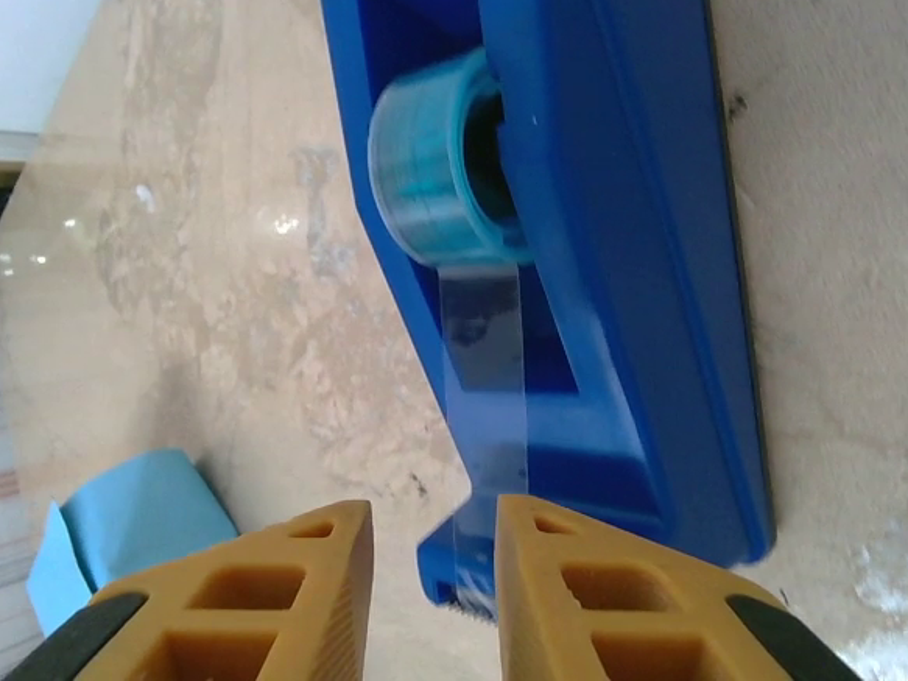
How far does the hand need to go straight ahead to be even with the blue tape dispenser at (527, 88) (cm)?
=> Around 3.4cm to go.
